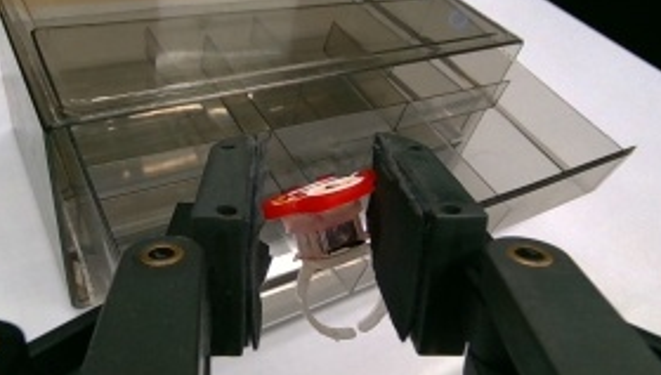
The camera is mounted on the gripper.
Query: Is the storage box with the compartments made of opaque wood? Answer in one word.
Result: Transparent
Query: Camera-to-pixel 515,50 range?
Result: Approx. 27.3 cm.
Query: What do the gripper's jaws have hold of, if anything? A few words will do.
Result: A small red-topped item with pale, curved prongs
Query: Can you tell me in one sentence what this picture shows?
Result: Two black gripper jaws hold a small object with a red top and pale curved prongs in front of a clear, smoky plastic drawer box on a white surface.
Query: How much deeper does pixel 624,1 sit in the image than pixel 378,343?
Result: Approx. 73.2 cm.
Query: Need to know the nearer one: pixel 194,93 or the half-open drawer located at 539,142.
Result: Pixel 194,93.
